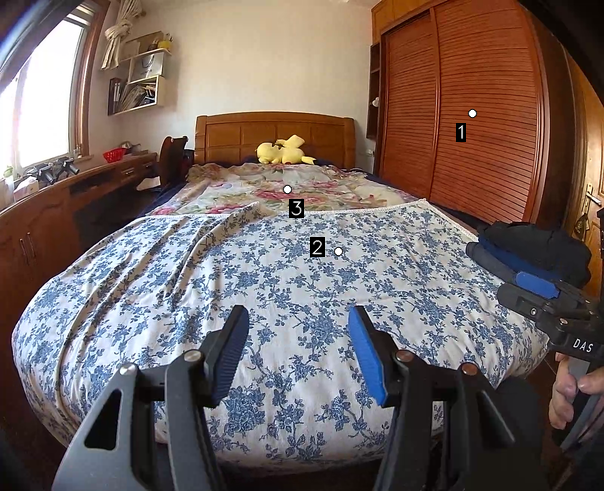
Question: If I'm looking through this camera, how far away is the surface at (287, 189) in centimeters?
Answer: 130.7

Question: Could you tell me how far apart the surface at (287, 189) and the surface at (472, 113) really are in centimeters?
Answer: 111.6

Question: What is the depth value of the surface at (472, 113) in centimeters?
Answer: 73.7

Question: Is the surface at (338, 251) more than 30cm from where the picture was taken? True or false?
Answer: True.

